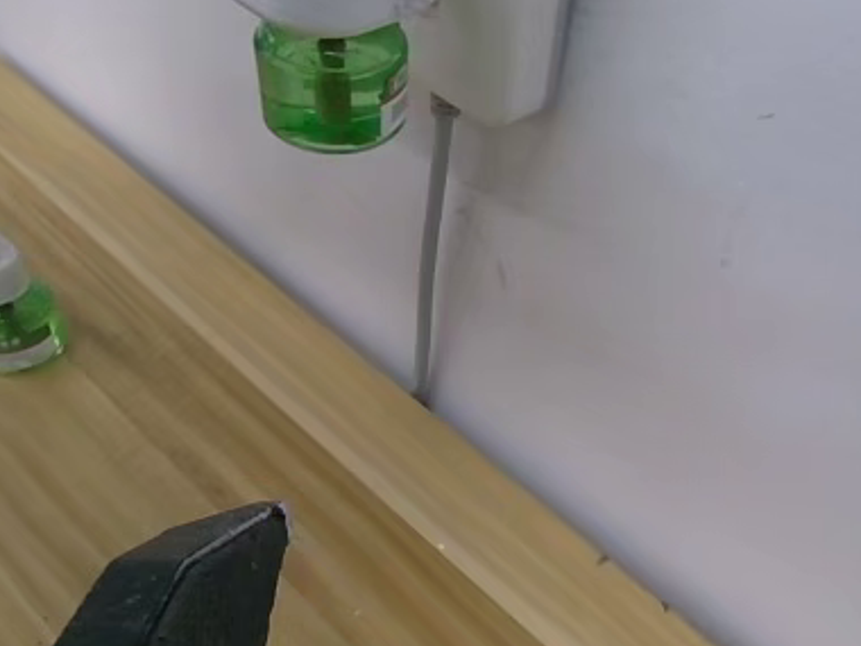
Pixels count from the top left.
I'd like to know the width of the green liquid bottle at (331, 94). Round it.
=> 4 cm
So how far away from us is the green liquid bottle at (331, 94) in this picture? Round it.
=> 24 cm
